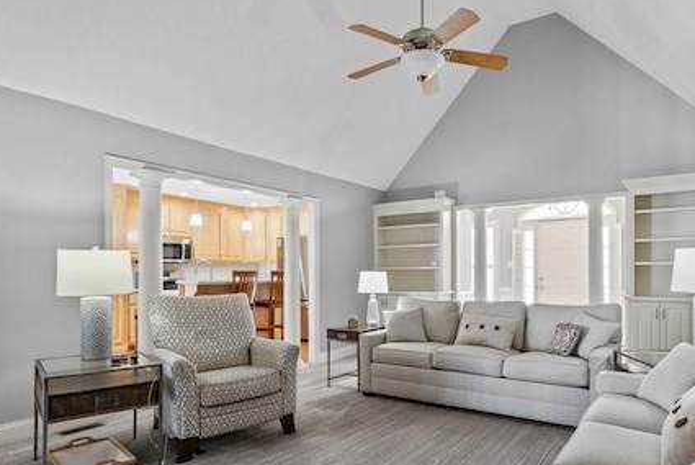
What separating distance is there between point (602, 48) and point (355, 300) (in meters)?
4.25

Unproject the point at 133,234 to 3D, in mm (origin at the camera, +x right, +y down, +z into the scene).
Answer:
(-2944, 75, 7142)

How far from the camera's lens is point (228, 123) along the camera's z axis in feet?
15.7

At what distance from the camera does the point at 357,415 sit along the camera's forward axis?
3811 mm

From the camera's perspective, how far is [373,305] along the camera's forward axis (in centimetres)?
523

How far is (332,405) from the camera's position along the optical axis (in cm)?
413

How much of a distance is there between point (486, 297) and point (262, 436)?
3816mm

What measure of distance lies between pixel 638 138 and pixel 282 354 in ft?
14.3

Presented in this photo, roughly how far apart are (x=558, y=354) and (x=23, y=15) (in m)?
4.30

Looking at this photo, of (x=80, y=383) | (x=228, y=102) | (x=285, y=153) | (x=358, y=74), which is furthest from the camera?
(x=285, y=153)

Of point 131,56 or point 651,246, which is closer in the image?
point 131,56

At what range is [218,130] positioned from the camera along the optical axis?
190 inches

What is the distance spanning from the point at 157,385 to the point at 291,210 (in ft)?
10.7

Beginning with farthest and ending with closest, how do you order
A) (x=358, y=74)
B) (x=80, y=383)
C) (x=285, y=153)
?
(x=285, y=153) > (x=358, y=74) > (x=80, y=383)

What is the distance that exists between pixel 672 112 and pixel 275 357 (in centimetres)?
466

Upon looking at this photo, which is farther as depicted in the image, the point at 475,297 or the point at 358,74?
the point at 475,297

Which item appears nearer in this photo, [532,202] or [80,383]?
[80,383]

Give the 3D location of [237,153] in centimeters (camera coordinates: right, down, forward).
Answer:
(-110, -79, 522)

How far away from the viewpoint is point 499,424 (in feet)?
11.2

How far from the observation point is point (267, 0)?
153 inches

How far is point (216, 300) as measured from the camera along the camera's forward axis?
384cm

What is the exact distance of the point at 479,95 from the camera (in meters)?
6.14

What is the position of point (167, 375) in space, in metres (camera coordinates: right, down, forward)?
(-1.12, 0.92, 3.12)
